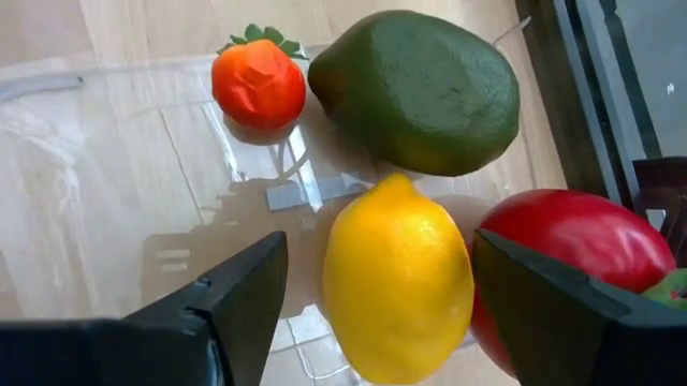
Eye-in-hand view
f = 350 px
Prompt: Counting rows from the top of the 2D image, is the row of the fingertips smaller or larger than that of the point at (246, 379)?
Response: smaller

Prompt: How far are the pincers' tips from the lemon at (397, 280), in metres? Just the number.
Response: 0.013

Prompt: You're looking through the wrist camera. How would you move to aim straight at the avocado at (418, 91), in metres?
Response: 0.014 right; 0.048 up

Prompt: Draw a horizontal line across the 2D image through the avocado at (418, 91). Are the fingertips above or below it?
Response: below

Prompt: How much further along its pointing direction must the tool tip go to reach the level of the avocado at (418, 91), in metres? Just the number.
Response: 0.018

